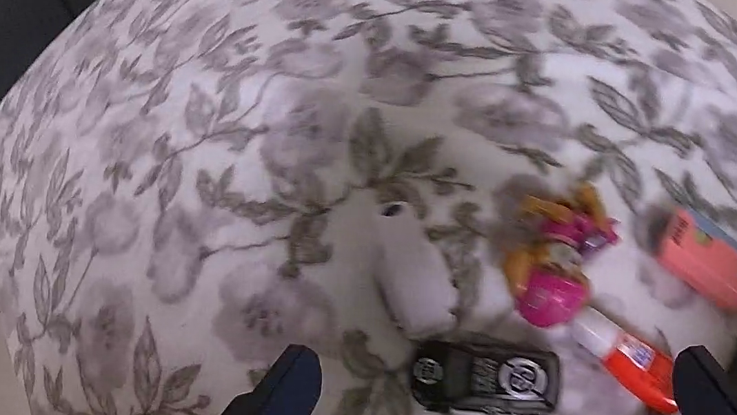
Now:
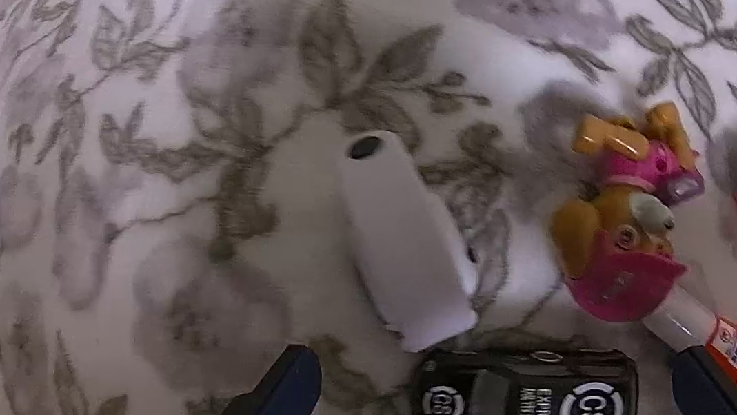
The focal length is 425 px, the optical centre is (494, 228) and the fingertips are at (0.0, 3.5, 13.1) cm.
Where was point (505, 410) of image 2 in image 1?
[466, 374]
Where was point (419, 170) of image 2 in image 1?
[425, 230]
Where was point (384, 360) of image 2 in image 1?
[393, 346]
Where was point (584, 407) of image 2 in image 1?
[517, 374]
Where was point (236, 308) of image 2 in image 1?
[297, 308]
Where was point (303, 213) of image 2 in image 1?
[347, 251]
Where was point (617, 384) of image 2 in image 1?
[540, 363]
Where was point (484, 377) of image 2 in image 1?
[454, 353]
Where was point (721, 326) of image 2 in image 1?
[626, 337]
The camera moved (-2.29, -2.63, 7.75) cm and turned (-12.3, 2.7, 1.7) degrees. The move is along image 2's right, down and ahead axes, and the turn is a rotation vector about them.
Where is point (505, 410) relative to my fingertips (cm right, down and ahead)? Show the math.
Same point in image 1: (466, 374)
Lens distortion: small
Corrected for the turn = (466, 374) rotated by (12.3, -2.7, -1.7) degrees = (450, 279)
Parallax in y = 279 − 410 = -131 px
Pixels from centre = 279 − 228 = 51 px
Depth = (focal length × move down − pixels from centre × move ahead) ÷ parallax = (425 × (-2.63) − 51 × 7.75) ÷ (-131) = (-1117.75 − 395.25) ÷ (-131) = -1513 ÷ (-131) = 11.5 cm
Right of the camera ≈ 0.3 cm
Down from the camera ≈ 5.3 cm
From the fingertips = (right, down, depth) − fingertips = (0.3, 5.3, 11.5) − (0.0, 3.5, 13.1) = (0.3, 1.8, -1.6) cm
If I closed now, would that point be between the fingertips? maybe
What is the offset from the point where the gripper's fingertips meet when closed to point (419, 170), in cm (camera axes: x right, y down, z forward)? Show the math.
Same point in image 1: (425, 230)
Lens distortion: small
Corrected for the turn = (425, 230) rotated by (12.3, -2.7, -1.7) degrees = (401, 139)
Parallax in y = 139 − 170 = -31 px
Pixels from centre = 139 − 228 = -89 px
Depth = (focal length × move down − pixels from centre × move ahead) ÷ parallax = (425 × (-2.63) − (-89) × 7.75) ÷ (-31) = (-1117.75 − (-689.75)) ÷ (-31) = -428 ÷ (-31) = 13.8 cm
Right of the camera = (x − centre x) × depth ÷ focal length = (419 − 494) × 13.8 ÷ 425 = -2.4 cm
Down from the camera = (y − centre y) × depth ÷ focal length = (170 − 228) × 13.8 ÷ 425 = -1.9 cm
From the fingertips = (right, down, depth) − fingertips = (-2.4, -1.9, 13.8) − (0.0, 3.5, 13.1) = (-2.4, -5.4, 0.7) cm
If I closed now, would that point be between the fingertips? no
